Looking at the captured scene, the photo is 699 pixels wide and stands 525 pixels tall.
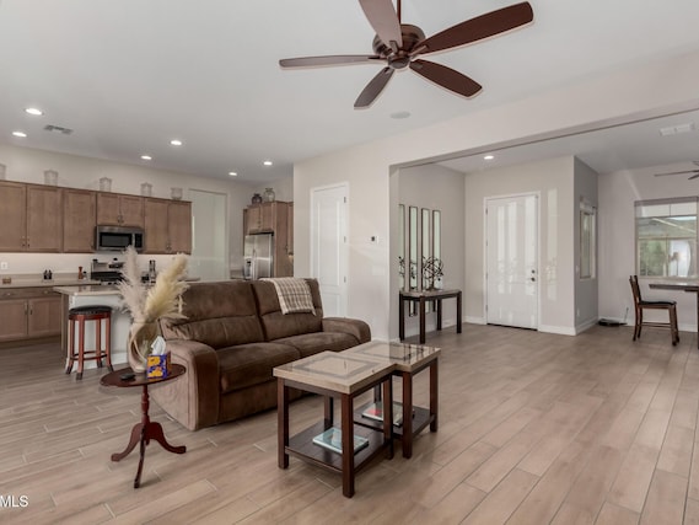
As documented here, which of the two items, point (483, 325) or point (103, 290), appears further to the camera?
point (483, 325)

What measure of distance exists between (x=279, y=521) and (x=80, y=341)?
325 centimetres

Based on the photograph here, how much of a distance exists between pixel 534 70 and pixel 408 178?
9.82ft

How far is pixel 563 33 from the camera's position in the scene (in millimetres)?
2947

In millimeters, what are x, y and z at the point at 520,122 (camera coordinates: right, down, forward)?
(1785, -1469, 4189)

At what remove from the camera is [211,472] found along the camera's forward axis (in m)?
2.22

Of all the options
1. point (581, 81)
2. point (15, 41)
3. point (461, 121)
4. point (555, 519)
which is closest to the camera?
point (555, 519)

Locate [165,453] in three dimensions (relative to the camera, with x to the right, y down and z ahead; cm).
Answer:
(-116, 120, 243)

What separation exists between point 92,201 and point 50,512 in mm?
5452

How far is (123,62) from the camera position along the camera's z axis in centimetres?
321

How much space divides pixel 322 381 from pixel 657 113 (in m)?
3.78

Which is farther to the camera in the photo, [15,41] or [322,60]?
[15,41]

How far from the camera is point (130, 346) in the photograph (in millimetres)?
2142

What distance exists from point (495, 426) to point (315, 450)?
4.74ft

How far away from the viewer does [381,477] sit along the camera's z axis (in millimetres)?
2198

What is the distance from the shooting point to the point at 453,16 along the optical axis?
108 inches

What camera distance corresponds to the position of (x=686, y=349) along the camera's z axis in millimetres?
5412

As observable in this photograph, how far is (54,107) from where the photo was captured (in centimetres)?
410

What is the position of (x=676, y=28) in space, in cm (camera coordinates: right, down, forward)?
(237, -170, 295)

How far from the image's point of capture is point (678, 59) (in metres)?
3.37

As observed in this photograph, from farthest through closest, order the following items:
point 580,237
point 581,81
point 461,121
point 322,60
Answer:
point 580,237, point 461,121, point 581,81, point 322,60

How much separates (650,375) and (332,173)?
4.61m

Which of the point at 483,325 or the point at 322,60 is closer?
the point at 322,60
